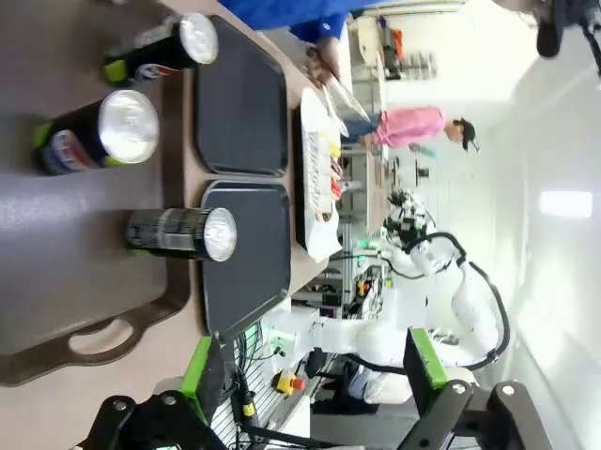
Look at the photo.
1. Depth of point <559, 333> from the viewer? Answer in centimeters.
243.1 centimeters.
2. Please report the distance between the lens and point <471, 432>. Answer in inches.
2.9 inches.
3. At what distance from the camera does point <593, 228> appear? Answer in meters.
2.095 meters.
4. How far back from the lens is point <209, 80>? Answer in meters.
0.483 meters.
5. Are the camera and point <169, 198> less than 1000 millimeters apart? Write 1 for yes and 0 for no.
1
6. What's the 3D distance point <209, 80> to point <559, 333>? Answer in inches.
135.4 inches.
